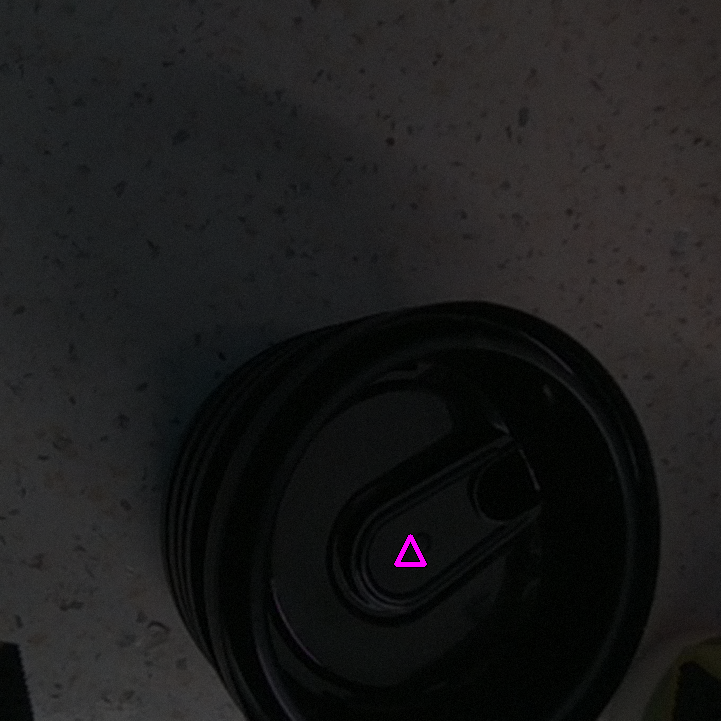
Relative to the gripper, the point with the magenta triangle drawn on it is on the right.
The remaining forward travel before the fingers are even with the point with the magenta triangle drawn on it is 5.9 cm.
